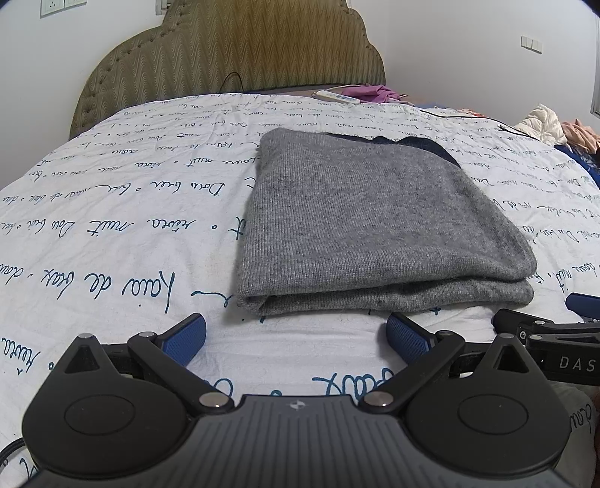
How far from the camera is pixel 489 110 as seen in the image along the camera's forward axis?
1435mm

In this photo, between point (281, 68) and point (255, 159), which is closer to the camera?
point (255, 159)

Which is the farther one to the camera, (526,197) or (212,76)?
(212,76)

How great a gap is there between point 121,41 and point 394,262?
1.045m

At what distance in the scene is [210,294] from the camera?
0.511 ft

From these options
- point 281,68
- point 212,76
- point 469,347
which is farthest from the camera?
point 281,68

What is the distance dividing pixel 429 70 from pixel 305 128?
6.149ft

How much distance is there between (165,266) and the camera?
6.56 inches

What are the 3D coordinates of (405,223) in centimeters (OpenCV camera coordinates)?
(7.8, -1.9, 19.0)

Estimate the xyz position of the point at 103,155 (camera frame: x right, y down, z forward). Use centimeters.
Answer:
(-29.2, -14.2, 33.6)

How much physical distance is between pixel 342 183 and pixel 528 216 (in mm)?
254

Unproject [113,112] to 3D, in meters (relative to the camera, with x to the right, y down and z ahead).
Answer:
(-0.601, -0.450, 0.697)

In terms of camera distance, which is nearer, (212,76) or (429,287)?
(429,287)

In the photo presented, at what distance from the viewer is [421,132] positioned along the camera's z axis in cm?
48.8

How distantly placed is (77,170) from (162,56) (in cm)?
71.6

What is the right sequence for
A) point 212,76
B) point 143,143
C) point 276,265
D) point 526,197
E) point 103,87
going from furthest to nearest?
point 212,76 → point 103,87 → point 143,143 → point 526,197 → point 276,265

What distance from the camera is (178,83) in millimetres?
822

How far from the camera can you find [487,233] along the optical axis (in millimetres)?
180

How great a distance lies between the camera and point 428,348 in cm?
9.5

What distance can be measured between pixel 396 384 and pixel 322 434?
0.027 meters

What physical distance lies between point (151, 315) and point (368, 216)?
0.155m

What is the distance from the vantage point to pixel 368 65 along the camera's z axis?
1591 mm

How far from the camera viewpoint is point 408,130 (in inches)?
19.34
